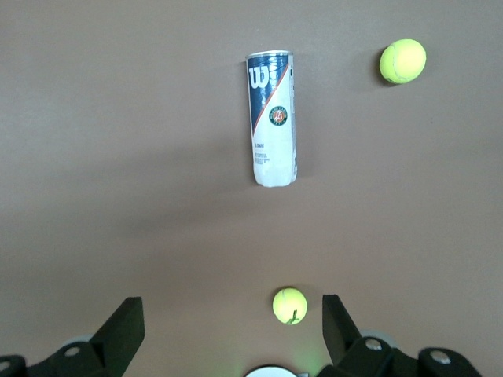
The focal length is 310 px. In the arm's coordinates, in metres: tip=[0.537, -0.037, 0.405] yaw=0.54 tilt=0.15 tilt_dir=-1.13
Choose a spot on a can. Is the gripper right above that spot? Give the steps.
Can: at (269, 68)
Spot straight below the gripper: (248, 162)
Error right in the picture ≈ 0.036 m
Error up in the picture ≈ 0.155 m
Picture right, in the arm's axes = (cos(yaw), sin(yaw)) = (cos(0.54), sin(0.54)) = (0.858, 0.514)
Picture up, in the arm's axes = (-sin(yaw), cos(yaw)) = (-0.514, 0.858)
Move = error right × picture right + error up × picture up = 0.036 × (0.858, 0.514) + 0.155 × (-0.514, 0.858) = (-0.049, 0.151) m
Target = tip + move = (0.537, -0.037) + (-0.049, 0.151) = (0.488, 0.114) m
Length of the move = √((-0.049)² + 0.151²) = 0.159 m
Lined up (within 0.02 m)? 0.159 ≥ 0.02, so no
